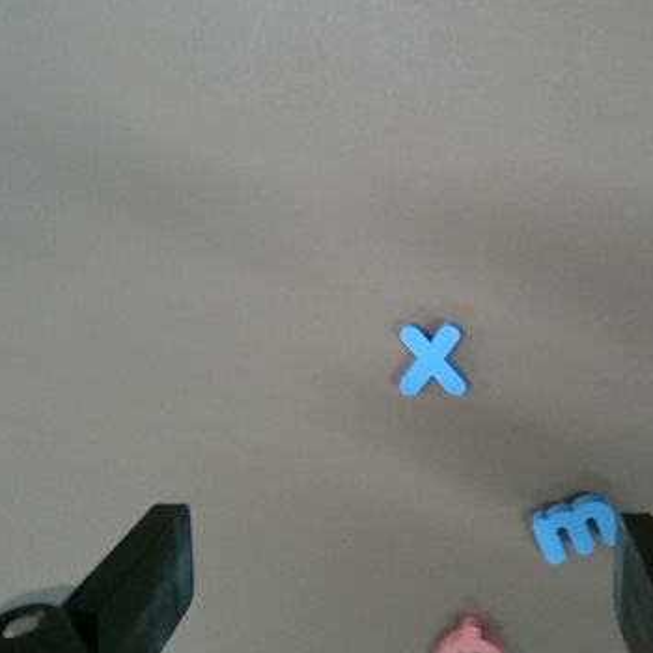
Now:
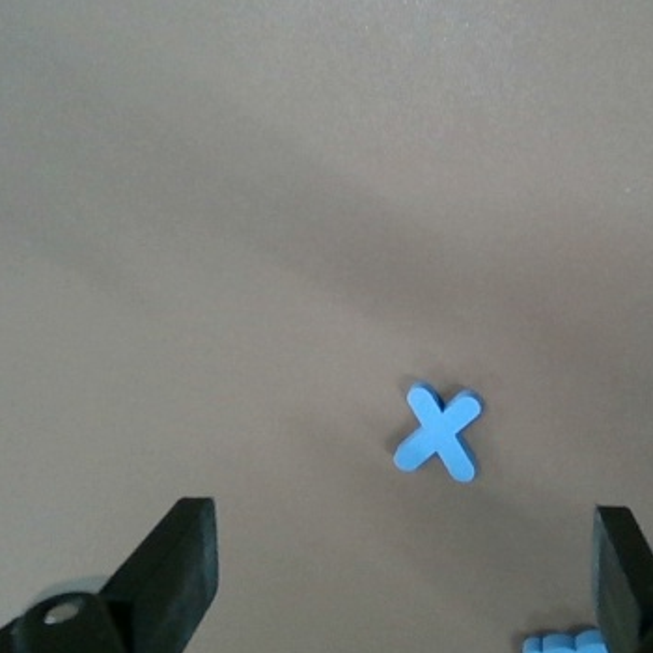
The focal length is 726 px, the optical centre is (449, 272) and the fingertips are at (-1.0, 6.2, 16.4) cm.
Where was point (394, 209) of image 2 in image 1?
[360, 189]
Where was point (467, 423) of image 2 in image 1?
[452, 348]
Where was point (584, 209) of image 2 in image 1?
[511, 161]
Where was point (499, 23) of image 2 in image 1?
[415, 27]
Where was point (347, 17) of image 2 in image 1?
[294, 44]
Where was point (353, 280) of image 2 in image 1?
[339, 252]
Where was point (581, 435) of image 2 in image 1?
[545, 340]
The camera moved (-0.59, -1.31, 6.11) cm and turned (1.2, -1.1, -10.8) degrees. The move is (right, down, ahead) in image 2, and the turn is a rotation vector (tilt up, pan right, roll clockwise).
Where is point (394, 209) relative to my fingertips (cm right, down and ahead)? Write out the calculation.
Same point in image 1: (360, 189)
Lens distortion: small
Without the rotation = (360, 189) rotated by (-1.2, 1.1, 10.8) degrees = (390, 191)
Parallax in y = 191 - 209 = -18 px
Pixels from centre = 191 - 272 = -81 px
Depth = (focal length * move down - pixels from centre * move ahead) / parallax = (726 * (-1.31) - (-81) * 6.11) / (-18) = (-951.06 - (-494.91)) / (-18) = -456.15 / (-18) = 25.3 cm
Right of the camera = (x - centre x) * depth / focal length = (394 - 449) * 25.3 / 726 = -1.9 cm
Down from the camera = (y - centre y) * depth / focal length = (209 - 272) * 25.3 / 726 = -2.2 cm
From the fingertips = (right, down, depth) - fingertips = (-1.9, -2.2, 25.3) - (-1.0, 6.2, 16.4) = (-0.9, -8.4, 8.9) cm
Between the fingers? no
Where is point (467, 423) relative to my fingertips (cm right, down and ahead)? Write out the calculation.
Same point in image 1: (452, 348)
Lens distortion: small
Without the rotation = (452, 348) rotated by (-1.2, 1.1, 10.8) degrees = (450, 364)
Parallax in y = 364 - 423 = -59 px
Pixels from centre = 364 - 272 = 92 px
Depth = (focal length * move down - pixels from centre * move ahead) / parallax = (726 * (-1.31) - 92 * 6.11) / (-59) = (-951.06 - 562.12) / (-59) = -1513.18 / (-59) = 25.6 cm
Right of the camera = (x - centre x) * depth / focal length = (467 - 449) * 25.6 / 726 = 0.6 cm
Down from the camera = (y - centre y) * depth / focal length = (423 - 272) * 25.6 / 726 = 5.3 cm
From the fingertips = (right, down, depth) - fingertips = (0.6, 5.3, 25.6) - (-1.0, 6.2, 16.4) = (1.6, -0.9, 9.2) cm
Between the fingers? no
